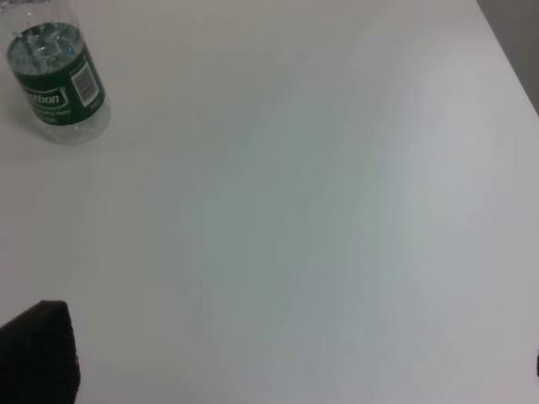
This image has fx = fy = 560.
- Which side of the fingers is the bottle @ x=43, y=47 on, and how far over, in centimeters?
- Left 17.9 centimetres.
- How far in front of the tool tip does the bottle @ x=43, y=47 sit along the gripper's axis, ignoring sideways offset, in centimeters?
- 31.1 centimetres.
